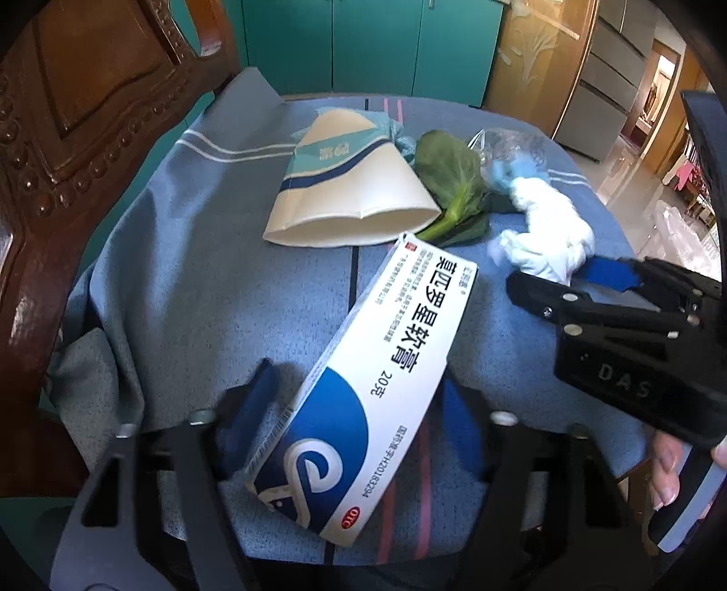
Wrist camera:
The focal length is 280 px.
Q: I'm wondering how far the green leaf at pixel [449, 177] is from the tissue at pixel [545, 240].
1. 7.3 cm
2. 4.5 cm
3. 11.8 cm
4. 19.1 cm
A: 1
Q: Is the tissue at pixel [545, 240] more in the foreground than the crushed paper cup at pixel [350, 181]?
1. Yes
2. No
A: 1
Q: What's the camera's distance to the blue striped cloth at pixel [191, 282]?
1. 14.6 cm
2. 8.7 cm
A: 1
